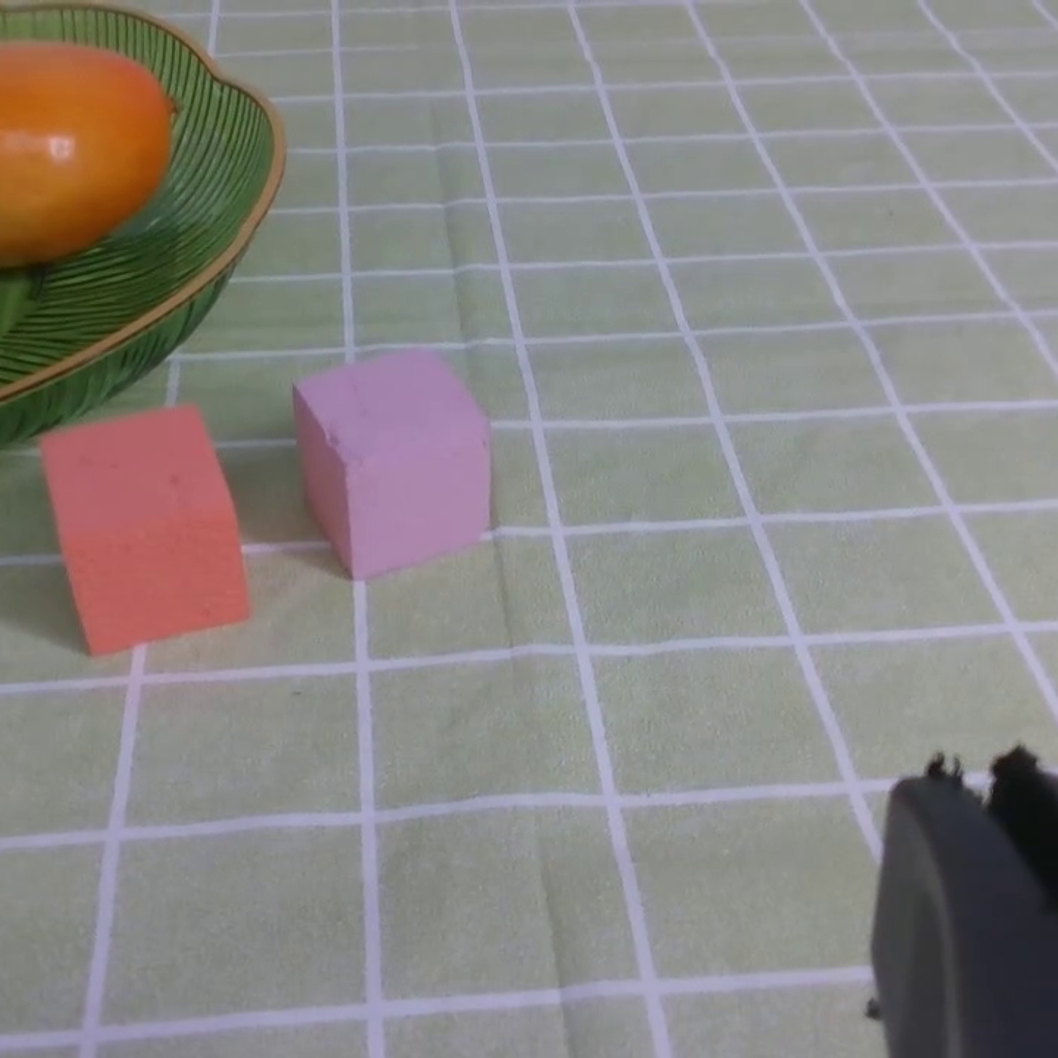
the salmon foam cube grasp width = 35 mm
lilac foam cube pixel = (x=394, y=457)
